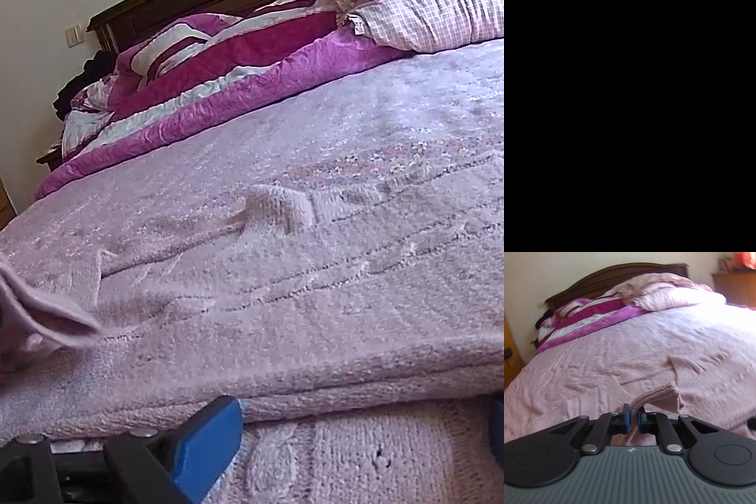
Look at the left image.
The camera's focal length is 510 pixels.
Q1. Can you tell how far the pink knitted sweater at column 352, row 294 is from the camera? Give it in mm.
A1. 211

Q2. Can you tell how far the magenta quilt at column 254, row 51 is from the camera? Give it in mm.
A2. 1589

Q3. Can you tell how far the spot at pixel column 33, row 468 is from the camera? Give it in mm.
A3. 79

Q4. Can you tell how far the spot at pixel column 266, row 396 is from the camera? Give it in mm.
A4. 173

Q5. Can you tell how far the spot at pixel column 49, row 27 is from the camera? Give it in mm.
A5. 2265

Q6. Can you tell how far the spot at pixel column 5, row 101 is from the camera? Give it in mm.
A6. 2486

